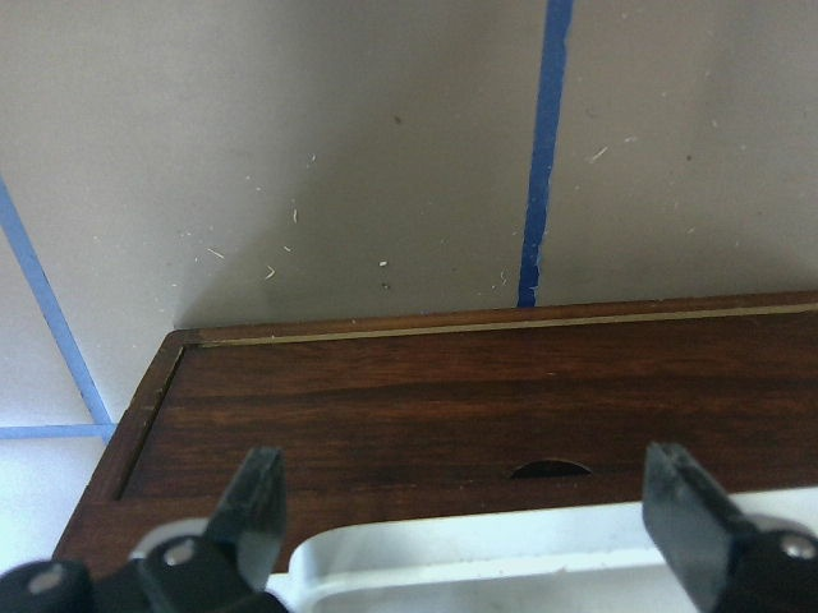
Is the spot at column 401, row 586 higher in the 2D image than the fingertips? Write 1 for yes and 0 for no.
0
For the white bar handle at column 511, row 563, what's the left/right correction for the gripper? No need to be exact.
right: 2 cm
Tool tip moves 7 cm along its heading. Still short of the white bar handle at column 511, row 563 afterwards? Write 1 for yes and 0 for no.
0
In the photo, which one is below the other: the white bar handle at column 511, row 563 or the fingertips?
the white bar handle at column 511, row 563
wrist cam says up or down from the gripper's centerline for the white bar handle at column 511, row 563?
down
